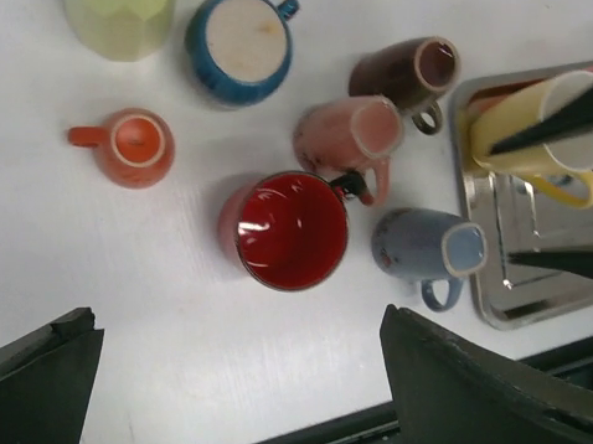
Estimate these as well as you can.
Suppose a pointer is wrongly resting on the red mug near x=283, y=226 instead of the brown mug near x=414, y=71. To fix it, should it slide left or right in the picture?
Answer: right
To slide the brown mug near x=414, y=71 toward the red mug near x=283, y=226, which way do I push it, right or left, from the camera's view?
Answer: left
